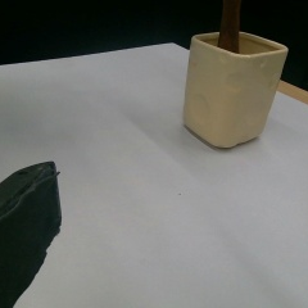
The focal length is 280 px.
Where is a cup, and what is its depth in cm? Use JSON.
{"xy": [231, 90], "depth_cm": 27.4}
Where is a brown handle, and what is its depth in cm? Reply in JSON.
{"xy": [229, 23], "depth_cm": 28.9}
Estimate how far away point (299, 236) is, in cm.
23.0
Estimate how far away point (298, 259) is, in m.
0.212
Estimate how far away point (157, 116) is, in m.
0.377
